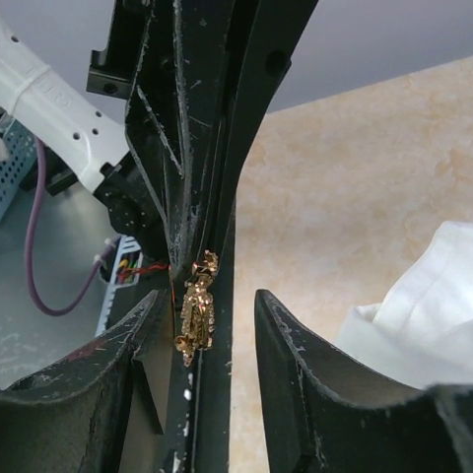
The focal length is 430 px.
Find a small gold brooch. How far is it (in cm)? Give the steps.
Pixel: (196, 307)
Edges: (182, 305), (213, 310)
Span in pixels = sqrt((213 - 182)^2 + (310 - 305)^2) = 31 px
Physical span ≈ 1.1 cm
Distance = focal length * physical span / span in pixels = 430 * 1.1 / 31 = 15.3 cm
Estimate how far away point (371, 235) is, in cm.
46.2
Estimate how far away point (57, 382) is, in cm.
7.1
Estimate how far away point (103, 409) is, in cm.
6.0
